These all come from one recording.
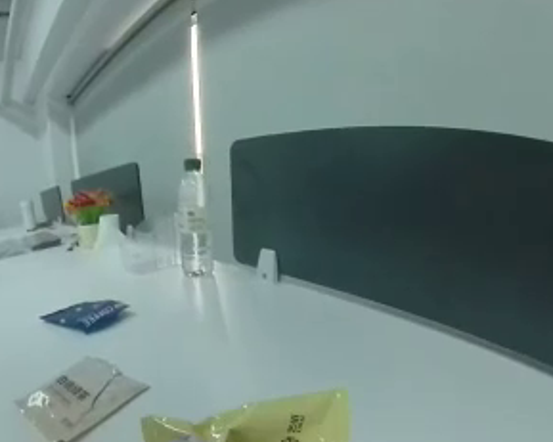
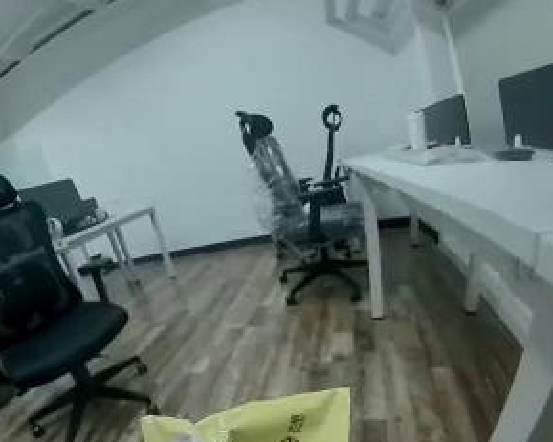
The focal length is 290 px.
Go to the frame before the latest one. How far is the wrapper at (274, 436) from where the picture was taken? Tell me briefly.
About 100 millimeters.
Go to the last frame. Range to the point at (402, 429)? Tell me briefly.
743 millimeters, roughly.
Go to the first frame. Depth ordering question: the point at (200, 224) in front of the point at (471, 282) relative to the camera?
no
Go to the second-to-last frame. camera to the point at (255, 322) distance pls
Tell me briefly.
Maybe 355 millimeters.
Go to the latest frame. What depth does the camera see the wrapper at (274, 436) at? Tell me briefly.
Roughly 98 millimeters from the viewpoint.
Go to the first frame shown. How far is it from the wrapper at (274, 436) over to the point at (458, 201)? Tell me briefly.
Around 341 millimeters, point to point.
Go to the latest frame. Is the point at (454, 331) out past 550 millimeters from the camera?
yes
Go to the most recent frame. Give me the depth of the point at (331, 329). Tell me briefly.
Approximately 1389 millimeters.
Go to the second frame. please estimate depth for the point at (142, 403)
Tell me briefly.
919 millimeters, roughly.
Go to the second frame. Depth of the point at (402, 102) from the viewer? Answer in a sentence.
Its depth is about 2724 millimeters.
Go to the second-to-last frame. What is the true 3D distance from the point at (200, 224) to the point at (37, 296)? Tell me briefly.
Around 340 millimeters.
